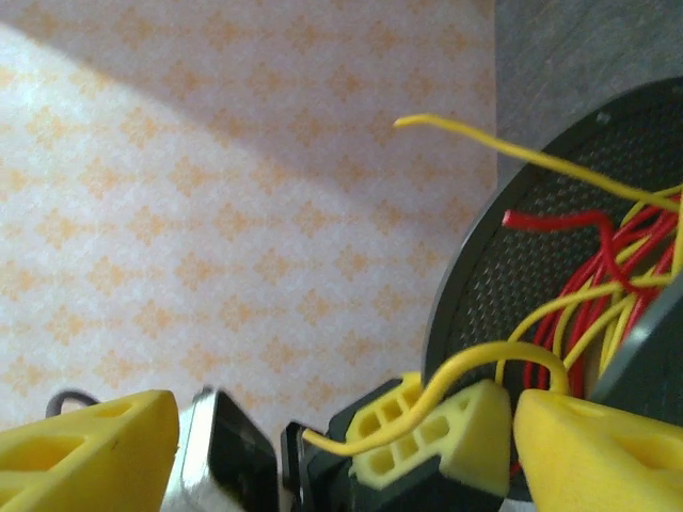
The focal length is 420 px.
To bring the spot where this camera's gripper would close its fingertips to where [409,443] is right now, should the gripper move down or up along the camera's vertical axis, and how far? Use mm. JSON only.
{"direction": "down", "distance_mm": 37}

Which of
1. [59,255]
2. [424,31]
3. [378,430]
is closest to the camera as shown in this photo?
[378,430]

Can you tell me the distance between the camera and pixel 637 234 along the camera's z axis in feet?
0.46

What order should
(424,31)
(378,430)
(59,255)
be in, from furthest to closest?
(424,31)
(59,255)
(378,430)

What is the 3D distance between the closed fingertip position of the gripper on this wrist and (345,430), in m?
0.10

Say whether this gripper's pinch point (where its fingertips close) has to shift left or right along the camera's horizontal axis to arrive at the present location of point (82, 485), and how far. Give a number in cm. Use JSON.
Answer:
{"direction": "left", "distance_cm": 4.0}

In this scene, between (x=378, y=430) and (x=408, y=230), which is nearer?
(x=378, y=430)

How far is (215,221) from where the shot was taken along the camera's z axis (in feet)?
2.08

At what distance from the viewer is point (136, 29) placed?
59.8 cm

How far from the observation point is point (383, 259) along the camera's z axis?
688mm

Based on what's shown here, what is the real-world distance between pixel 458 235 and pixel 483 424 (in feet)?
1.91

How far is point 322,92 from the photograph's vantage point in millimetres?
652

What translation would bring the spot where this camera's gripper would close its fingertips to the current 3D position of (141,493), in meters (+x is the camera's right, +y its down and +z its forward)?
(-0.040, 0.011, -0.014)

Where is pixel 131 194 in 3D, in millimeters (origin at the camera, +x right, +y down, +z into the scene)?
(-316, -86, 612)

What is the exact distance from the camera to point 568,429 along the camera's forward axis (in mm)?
74

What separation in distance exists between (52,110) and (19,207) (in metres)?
0.15

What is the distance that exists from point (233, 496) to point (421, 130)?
64.0 centimetres

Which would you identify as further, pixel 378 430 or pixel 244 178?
pixel 244 178

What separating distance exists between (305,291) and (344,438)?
0.49 m

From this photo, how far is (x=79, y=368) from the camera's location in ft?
2.02

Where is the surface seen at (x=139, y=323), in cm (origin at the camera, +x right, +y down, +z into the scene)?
(-31.2, 10.8, 62.6)

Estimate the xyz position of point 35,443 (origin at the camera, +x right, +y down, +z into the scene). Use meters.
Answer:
(-0.053, 0.033, 0.071)

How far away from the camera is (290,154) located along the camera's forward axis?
64.9 centimetres

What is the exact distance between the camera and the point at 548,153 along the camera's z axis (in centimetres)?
13.7

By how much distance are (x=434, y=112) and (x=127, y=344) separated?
606 millimetres

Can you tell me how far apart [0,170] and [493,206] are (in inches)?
27.64
